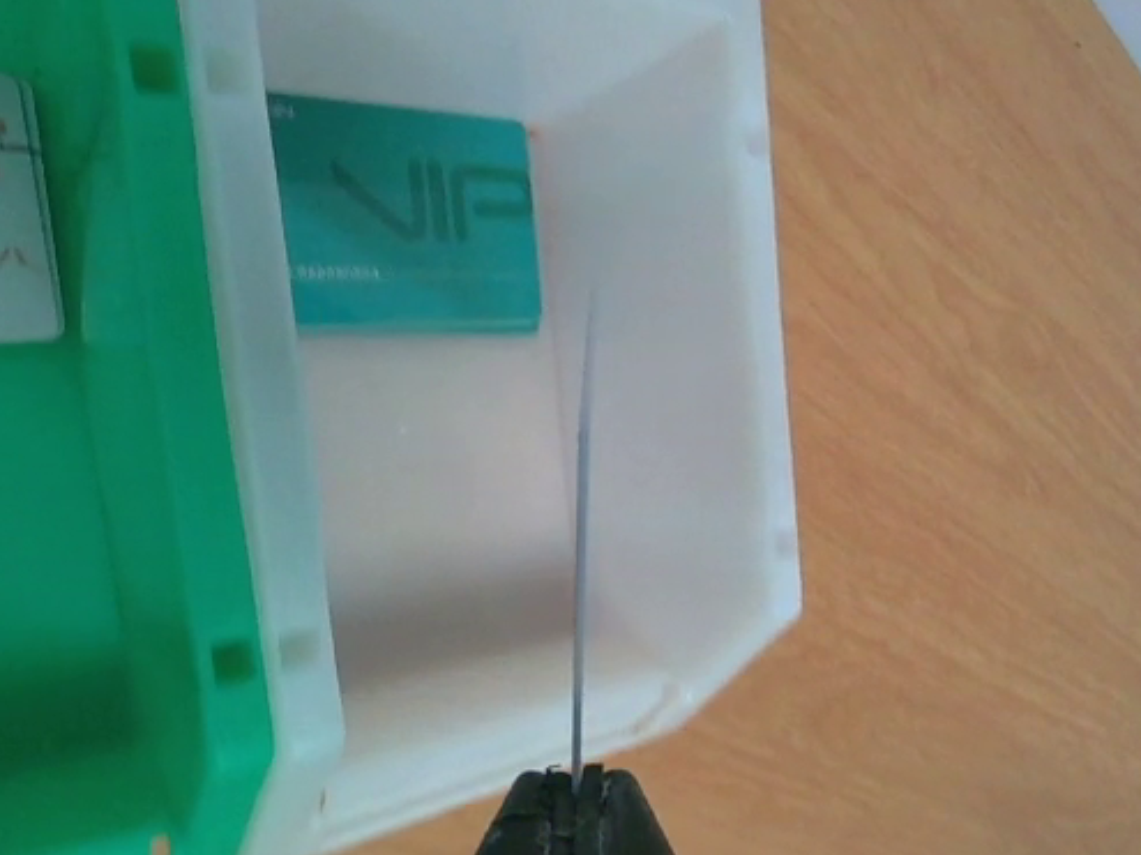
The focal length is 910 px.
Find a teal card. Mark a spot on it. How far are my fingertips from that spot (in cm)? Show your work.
Where the fingertips would meet: pixel (575, 822), depth ≈ 9.5 cm
Teal card: pixel (409, 203), depth ≈ 22.7 cm
Forward = object depth − fingertip depth = 22.7 − 9.5 = 13.2 cm
Right of the fingertips ≈ -4.1 cm
Down from the fingertips ≈ -10.9 cm
Distance = √(forward² + right² + down²) = √(13.2² + (-4.1)² + (-10.9)²) = 17.6 cm
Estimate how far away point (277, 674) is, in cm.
14.2
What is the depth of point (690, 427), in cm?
22.1
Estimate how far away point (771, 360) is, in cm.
20.3
